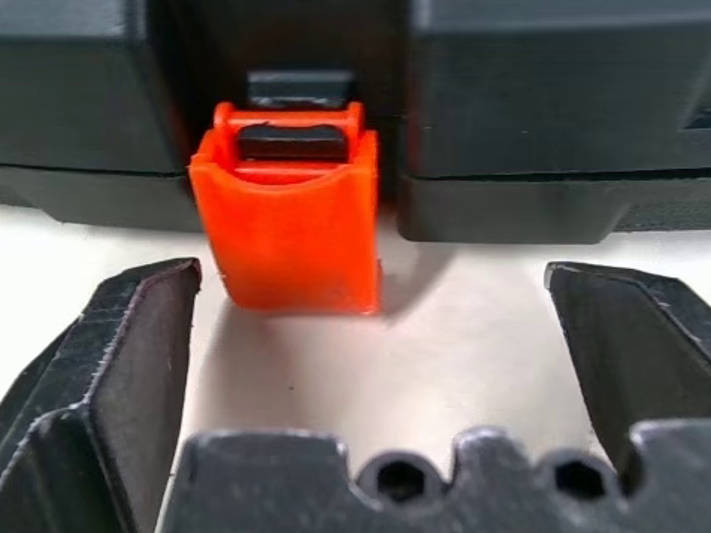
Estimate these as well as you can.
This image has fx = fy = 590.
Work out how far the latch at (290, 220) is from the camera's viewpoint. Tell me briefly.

Somewhere near 8.7 centimetres.

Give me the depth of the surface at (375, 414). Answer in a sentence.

The surface at (375, 414) sits about 10.6 centimetres away.

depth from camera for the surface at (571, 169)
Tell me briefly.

Looks like 9.0 centimetres.

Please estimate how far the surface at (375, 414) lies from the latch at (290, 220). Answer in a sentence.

They're about 4.1 centimetres apart.

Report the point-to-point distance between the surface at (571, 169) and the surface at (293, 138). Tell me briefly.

Straight line: 4.2 centimetres.

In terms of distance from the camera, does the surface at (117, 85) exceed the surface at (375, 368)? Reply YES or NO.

NO

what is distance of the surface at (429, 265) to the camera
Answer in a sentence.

I'd say 12.0 centimetres.

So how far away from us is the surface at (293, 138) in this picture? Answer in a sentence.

The depth is 8.4 centimetres.

